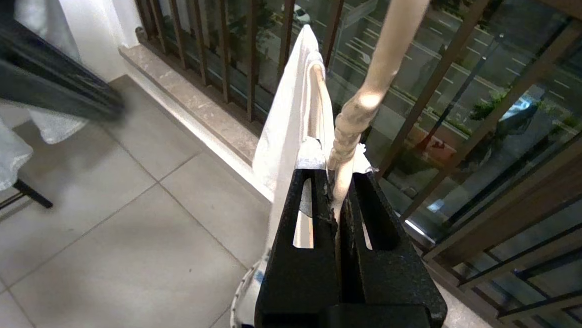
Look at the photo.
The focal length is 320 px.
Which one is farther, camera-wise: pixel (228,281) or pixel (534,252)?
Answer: pixel (228,281)
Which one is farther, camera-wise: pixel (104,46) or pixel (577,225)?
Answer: pixel (104,46)
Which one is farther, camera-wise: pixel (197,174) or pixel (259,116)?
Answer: pixel (197,174)
